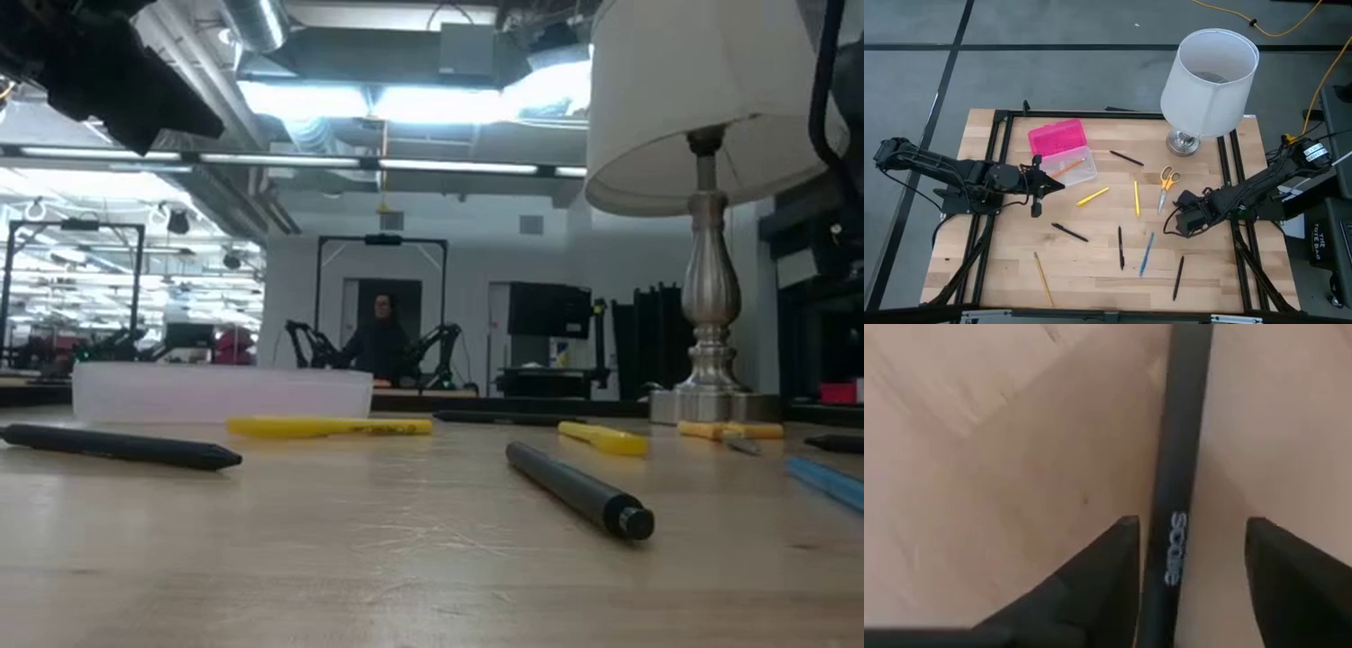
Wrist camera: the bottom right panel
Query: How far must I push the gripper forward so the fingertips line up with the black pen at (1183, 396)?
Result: 0.006m
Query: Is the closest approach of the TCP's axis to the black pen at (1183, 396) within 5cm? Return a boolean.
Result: true
